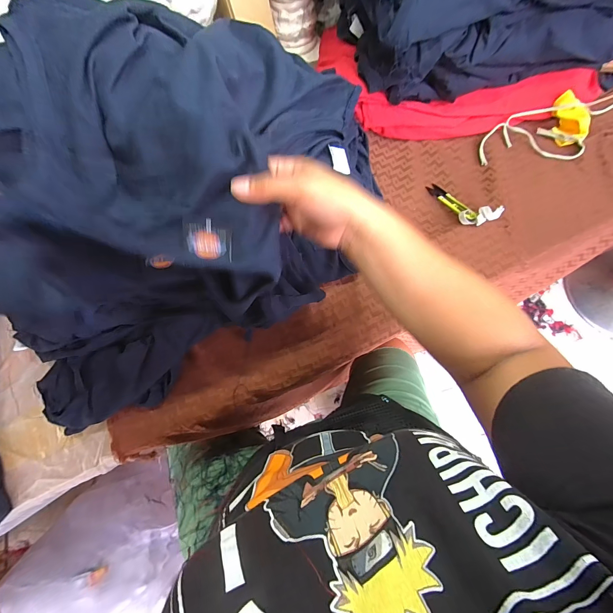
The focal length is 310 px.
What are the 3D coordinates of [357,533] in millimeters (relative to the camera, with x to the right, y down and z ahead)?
(33, 146, 197)

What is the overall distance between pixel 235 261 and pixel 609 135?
29.43 inches

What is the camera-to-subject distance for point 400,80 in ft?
1.48

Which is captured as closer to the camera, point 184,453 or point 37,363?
point 37,363

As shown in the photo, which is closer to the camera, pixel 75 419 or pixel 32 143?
pixel 32 143

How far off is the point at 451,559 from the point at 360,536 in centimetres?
5.5

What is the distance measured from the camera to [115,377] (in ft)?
1.22

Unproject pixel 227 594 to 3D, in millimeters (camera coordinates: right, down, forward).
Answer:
(-46, 166, 177)

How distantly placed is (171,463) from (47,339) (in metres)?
0.29

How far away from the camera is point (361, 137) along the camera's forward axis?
0.49 m

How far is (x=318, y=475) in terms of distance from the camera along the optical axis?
25.9 centimetres

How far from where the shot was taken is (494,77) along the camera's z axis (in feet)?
1.72

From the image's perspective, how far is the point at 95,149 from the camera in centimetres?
27.3

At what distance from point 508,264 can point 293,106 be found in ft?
1.21

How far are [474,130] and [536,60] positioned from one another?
0.14 meters

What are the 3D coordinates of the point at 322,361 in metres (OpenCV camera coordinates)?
(0.022, 0.074, 0.410)

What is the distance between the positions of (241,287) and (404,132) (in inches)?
17.38

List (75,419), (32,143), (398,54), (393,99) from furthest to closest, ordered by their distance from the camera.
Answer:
(393,99) → (398,54) → (75,419) → (32,143)

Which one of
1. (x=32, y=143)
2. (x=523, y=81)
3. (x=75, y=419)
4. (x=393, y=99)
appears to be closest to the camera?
(x=32, y=143)

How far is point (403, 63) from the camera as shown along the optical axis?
0.44 m

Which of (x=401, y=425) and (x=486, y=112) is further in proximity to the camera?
(x=486, y=112)

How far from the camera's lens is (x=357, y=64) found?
507 millimetres

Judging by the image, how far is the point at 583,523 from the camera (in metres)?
0.15
